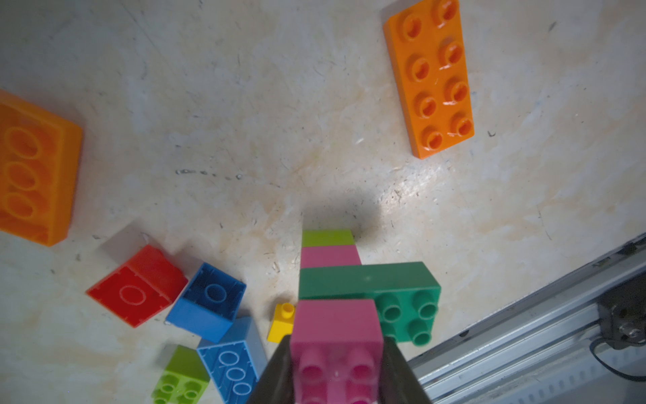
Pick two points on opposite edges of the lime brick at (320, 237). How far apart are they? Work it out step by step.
True size ≈ 3.0 cm
Edges: (302, 238), (353, 236)
Apparent size = √((353 - 302)² + (238 - 236)²) = 51 px
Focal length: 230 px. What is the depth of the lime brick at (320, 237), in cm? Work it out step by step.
Distance from the camera = focal length · true size / apparent size = 230 · 3.0 / 51 = 13.5 cm
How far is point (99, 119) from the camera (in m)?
0.108
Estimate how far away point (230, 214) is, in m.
0.133
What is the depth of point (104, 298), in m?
0.124
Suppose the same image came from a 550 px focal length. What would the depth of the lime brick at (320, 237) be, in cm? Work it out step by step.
Distance from the camera = focal length · true size / apparent size = 550 · 3.0 / 51 = 32.4 cm
